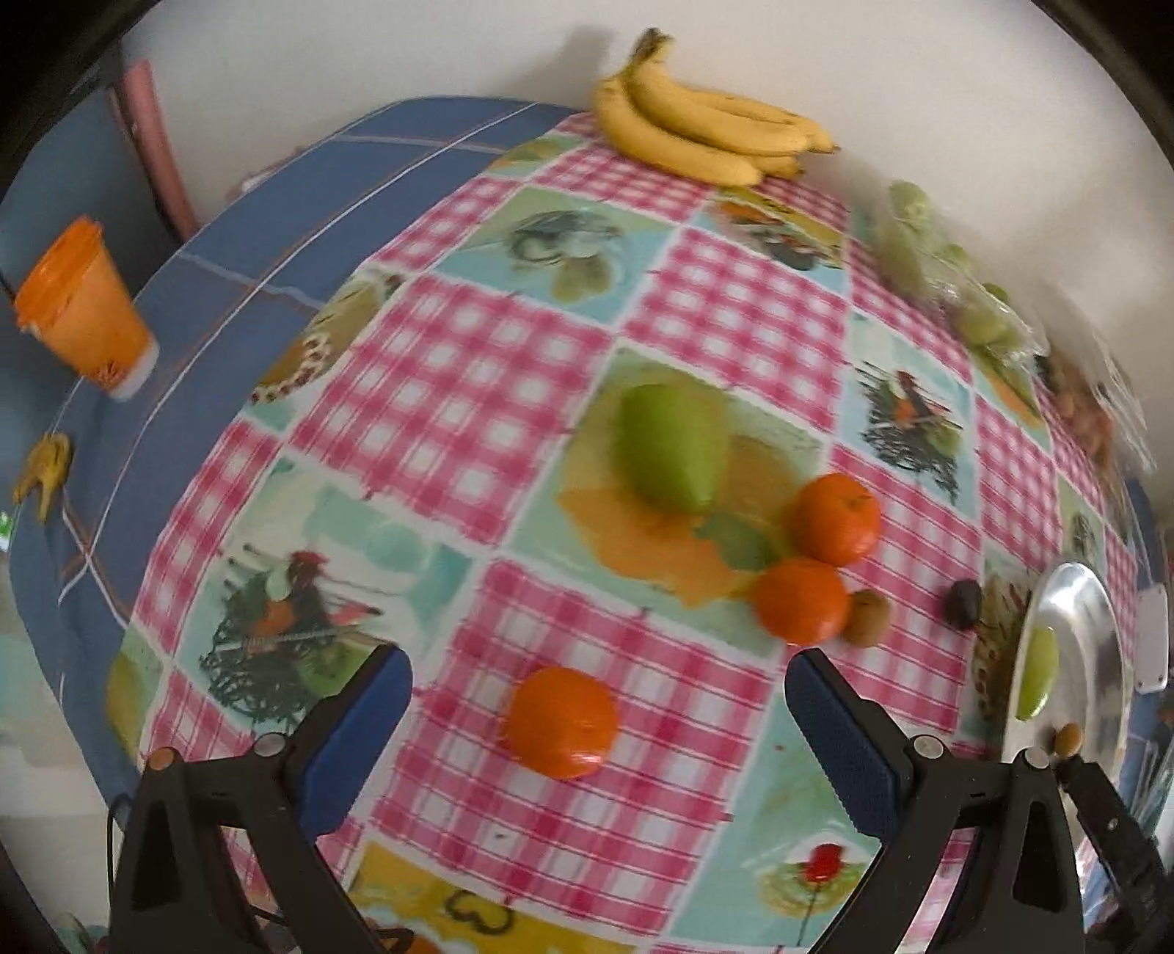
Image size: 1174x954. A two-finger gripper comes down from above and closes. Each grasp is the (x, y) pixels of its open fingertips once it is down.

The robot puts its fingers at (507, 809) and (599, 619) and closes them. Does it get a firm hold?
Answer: Yes

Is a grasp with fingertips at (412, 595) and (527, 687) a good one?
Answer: No

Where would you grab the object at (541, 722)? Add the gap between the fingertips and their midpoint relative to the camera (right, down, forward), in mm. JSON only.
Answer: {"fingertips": [[478, 731], [643, 703]], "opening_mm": 59, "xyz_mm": [-12, 70, 145]}

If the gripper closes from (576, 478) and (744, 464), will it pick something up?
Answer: Yes

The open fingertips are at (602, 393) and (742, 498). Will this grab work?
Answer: Yes

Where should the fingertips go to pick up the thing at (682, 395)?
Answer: [[594, 473], [724, 452]]

